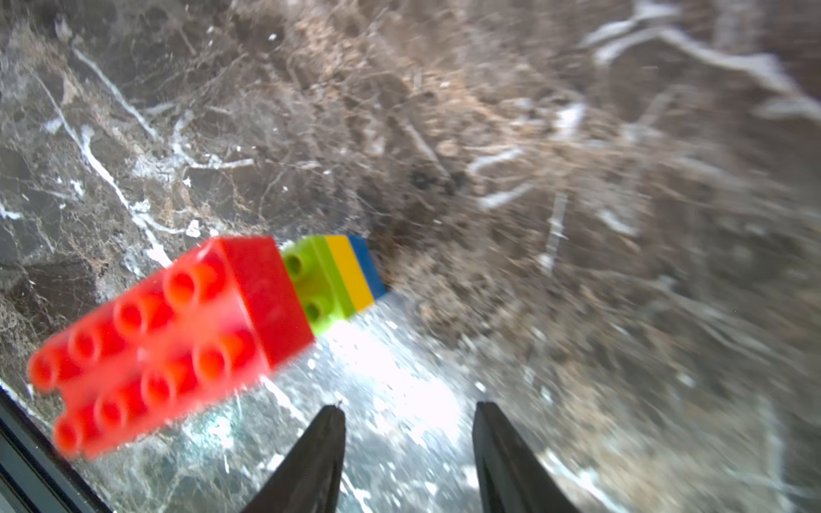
fingers to the lime-green brick how far
1) 0.6 inches
2) 2.2 inches
3) 1.1 inches
2
